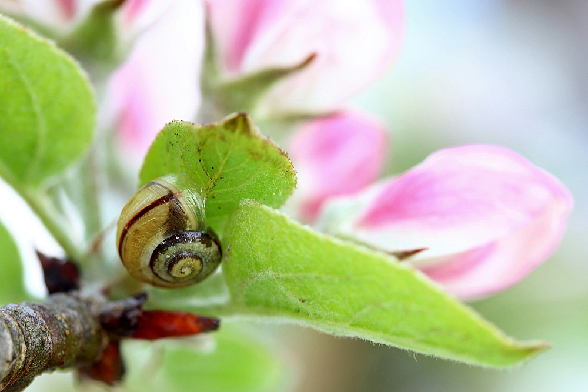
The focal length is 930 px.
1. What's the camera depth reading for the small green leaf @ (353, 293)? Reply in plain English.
0.099 m, roughly.
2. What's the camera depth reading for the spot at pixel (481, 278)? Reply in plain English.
0.139 m, roughly.
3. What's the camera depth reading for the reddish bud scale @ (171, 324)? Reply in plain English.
0.117 m, roughly.
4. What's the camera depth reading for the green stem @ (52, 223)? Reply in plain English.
0.129 m, roughly.
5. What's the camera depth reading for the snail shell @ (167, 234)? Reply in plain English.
0.103 m, roughly.
